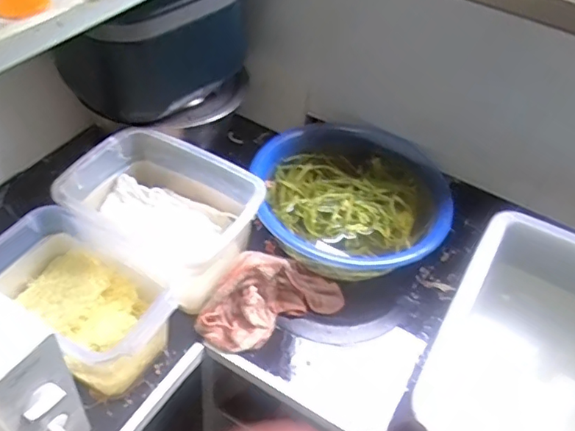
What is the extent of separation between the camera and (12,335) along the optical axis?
1.534 feet

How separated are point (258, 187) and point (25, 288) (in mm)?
332

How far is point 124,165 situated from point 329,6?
0.407m

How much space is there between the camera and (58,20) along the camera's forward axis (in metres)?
0.430

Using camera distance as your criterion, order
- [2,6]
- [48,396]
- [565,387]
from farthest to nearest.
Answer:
[565,387], [48,396], [2,6]

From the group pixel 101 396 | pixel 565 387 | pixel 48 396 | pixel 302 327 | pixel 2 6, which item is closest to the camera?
pixel 2 6

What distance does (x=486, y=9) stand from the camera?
2.273 ft

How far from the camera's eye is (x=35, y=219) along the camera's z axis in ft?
2.252

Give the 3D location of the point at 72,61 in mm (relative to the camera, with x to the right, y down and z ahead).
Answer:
(-299, -214, 755)

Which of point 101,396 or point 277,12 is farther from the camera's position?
point 277,12

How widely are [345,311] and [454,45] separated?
0.434 metres

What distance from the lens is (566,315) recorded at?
751 millimetres

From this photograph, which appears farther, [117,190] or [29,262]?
[117,190]

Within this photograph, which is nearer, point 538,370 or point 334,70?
point 538,370

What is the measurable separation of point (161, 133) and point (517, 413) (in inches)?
26.45

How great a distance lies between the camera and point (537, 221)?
728 mm

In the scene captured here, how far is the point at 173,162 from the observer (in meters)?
0.823

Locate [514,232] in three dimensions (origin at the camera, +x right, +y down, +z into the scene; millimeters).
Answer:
(310, 23, 742)

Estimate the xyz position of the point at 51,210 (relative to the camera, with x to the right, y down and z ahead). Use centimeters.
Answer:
(-30.1, -0.6, 69.5)

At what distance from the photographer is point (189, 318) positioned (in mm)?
753

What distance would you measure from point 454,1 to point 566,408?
1.929 ft

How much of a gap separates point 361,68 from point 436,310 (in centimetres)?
42.0

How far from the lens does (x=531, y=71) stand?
2.427ft
